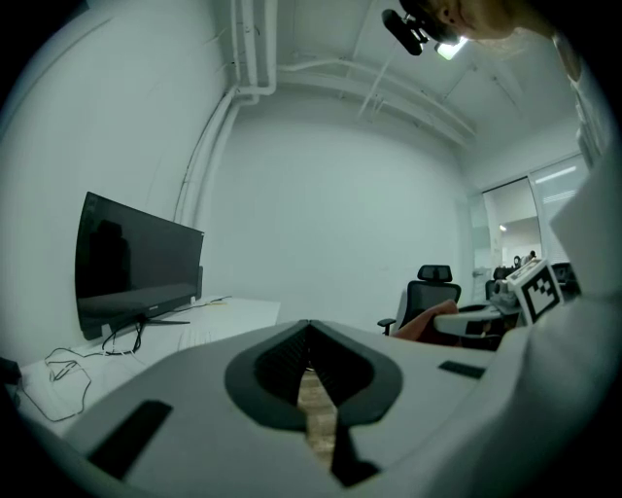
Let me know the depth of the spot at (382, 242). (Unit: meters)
That's 1.468 m.
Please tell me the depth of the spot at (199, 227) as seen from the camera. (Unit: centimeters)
I'd estimate 93.8 cm.
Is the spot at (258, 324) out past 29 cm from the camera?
Yes
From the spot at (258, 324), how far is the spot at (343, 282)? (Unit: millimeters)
approx 889 mm
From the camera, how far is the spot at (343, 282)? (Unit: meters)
That's 1.361 m.
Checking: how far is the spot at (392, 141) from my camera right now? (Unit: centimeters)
Estimated at 162.7 cm.
